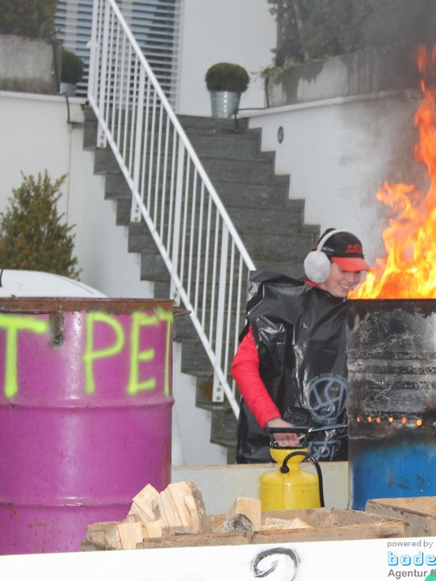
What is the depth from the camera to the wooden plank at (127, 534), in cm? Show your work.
Edges: (115, 535), (143, 535)
True span parallel to the image plane ≈ 7.2 cm
Apparent span = 143 - 115 = 28 px
Focal length ≈ 1200 px
Distance from the camera = focal length · true span / apparent span = 1200 · 7.2 / 28 = 308.6 cm
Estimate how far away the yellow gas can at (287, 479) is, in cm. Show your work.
Edges: (258, 479), (322, 479)
True span parallel to the image plane ≈ 22.5 cm
Apparent span = 322 - 258 = 64 px
Distance from the camera = focal length · true span / apparent span = 1200 · 22.5 / 64 = 421.9 cm
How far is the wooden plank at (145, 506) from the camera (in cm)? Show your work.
Edges: (147, 484), (147, 523)
True span parallel to the image plane ≈ 10.4 cm
Apparent span = 523 - 484 = 39 px
Distance from the camera = focal length · true span / apparent span = 1200 · 10.4 / 39 = 320.0 cm
